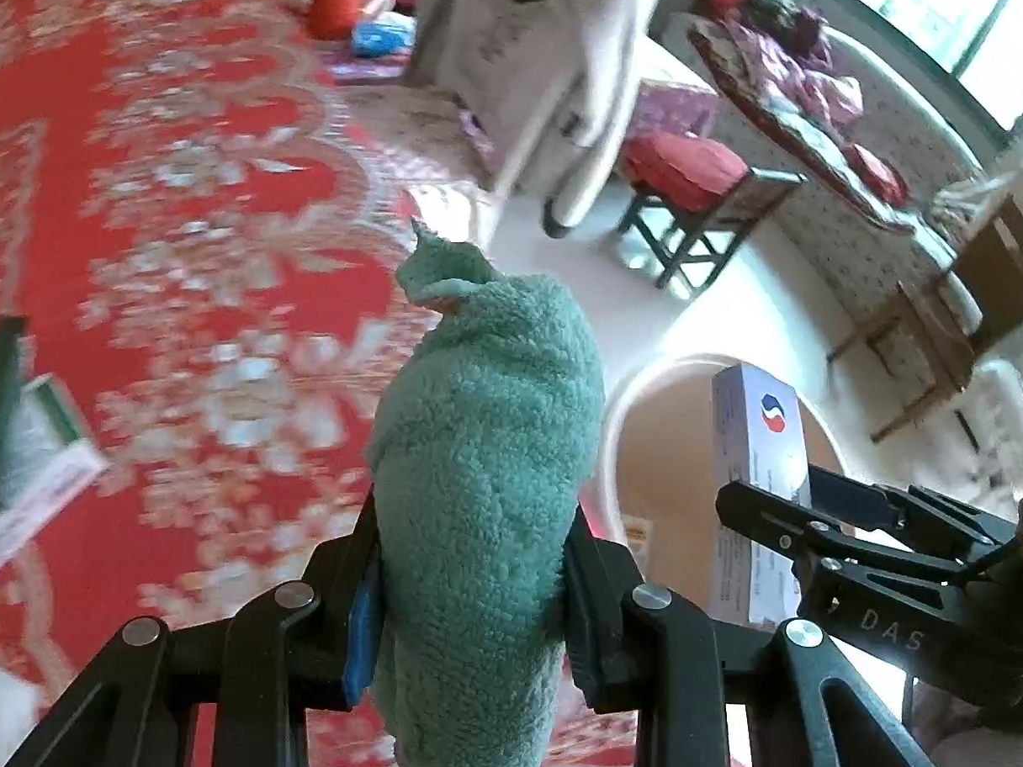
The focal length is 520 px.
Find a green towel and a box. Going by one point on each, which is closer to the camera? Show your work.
Green towel: pixel (487, 500), depth ≈ 8.8 cm
Box: pixel (760, 467), depth ≈ 18.2 cm
Compare the depths: 8.8 < 18.2
Closer: green towel
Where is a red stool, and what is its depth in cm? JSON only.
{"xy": [697, 181], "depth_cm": 122.3}
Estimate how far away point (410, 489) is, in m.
0.091
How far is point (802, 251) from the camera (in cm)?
188.2
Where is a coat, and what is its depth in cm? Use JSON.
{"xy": [563, 21], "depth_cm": 56.2}
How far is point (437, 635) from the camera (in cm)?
8.4
